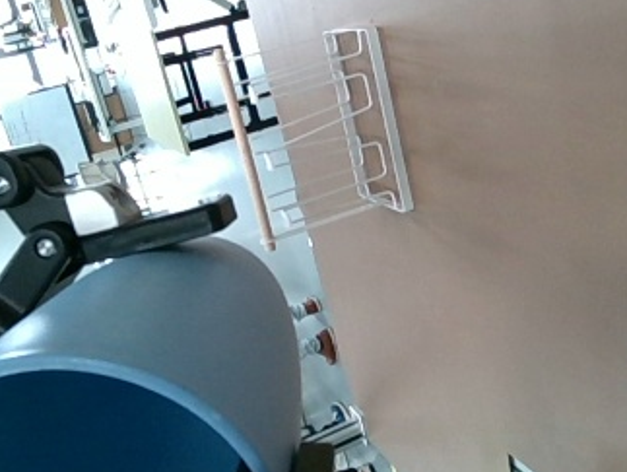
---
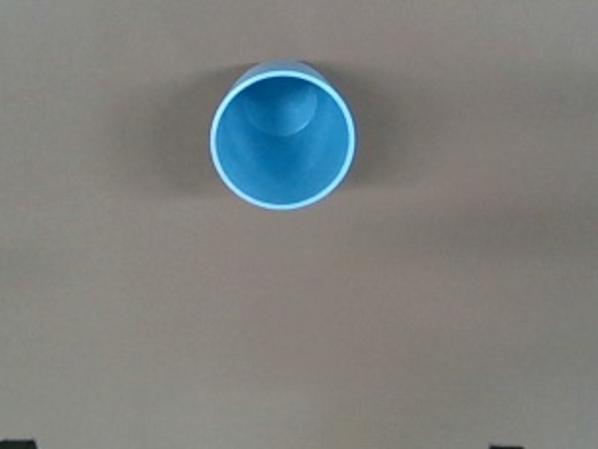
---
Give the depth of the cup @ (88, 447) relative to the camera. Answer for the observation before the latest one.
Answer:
19.2 cm
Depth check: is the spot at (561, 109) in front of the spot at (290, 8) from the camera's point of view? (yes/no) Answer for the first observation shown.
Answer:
yes
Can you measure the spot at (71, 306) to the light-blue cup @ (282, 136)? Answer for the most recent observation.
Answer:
19.9 cm
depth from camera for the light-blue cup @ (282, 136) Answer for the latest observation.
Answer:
51.8 cm
